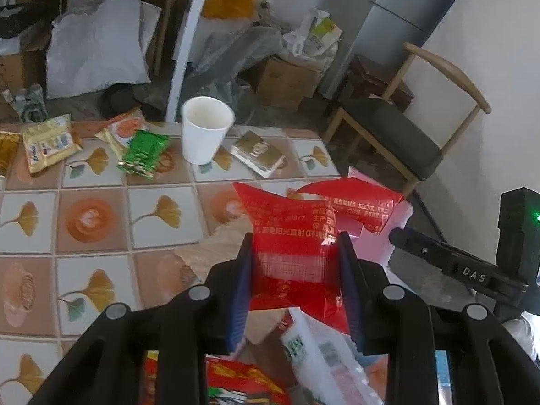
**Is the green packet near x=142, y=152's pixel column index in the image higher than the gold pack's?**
No.

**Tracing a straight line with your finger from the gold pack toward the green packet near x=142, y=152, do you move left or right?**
Left.

